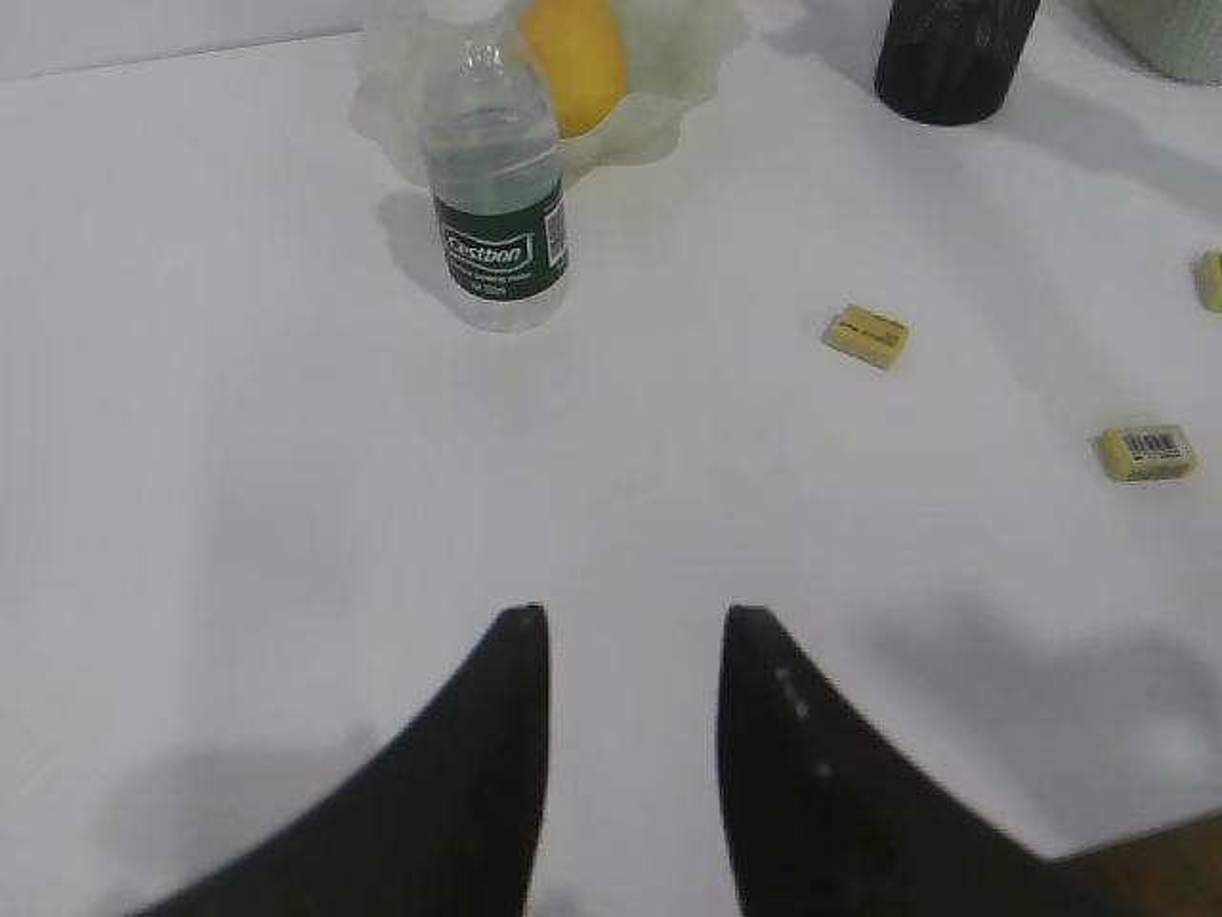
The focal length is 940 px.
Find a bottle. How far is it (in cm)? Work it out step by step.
Position in the image: (489, 134)
Opposite edges: (429, 173), (559, 151)
Size in pixels = sqrt((559 - 429)^2 + (173 - 151)^2) = 132 px
Real size: about 5.6 cm
Depth = focal length * real size / size in pixels = 940 * 5.6 / 132 = 39.9 cm
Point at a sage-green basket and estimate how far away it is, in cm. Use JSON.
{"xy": [1173, 37], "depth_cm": 55.5}
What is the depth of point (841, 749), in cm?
8.4
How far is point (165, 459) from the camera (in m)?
0.423
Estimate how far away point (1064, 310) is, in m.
0.468
